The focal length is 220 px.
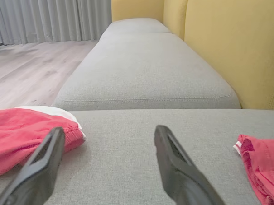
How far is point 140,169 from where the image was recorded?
29.5 cm

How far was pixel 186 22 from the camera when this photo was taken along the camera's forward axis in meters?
1.54

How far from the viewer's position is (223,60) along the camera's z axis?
0.86 m

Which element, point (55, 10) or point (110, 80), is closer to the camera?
point (110, 80)

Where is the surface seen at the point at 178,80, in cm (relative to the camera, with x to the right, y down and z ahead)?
(12.3, -6.3, 69.1)

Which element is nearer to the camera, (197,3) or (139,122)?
(139,122)

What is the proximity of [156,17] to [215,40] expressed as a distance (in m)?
1.93

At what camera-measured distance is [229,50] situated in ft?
2.64

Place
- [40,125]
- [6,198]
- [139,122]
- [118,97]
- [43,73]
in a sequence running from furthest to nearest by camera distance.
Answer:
1. [43,73]
2. [118,97]
3. [139,122]
4. [40,125]
5. [6,198]

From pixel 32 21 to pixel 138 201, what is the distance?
4.11 meters

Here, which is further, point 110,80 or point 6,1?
point 6,1

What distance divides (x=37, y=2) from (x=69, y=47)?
1109 millimetres

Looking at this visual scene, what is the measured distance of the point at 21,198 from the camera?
2.47 inches

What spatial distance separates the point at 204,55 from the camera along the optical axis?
1095mm

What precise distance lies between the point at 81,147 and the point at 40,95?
1.38m

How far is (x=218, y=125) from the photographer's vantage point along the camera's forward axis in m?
0.41

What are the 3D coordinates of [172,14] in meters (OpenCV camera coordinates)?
(0.287, -0.724, 1.934)

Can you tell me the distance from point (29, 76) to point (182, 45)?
146.9cm

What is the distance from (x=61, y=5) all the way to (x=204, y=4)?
3.09m

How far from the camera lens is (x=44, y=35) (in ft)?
12.26

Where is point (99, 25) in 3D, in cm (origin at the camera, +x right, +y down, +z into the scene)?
(-61.3, -127.1, 367.8)

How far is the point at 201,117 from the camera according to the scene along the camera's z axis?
0.45 metres

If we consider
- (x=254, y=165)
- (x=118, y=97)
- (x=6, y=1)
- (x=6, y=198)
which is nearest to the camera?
(x=6, y=198)
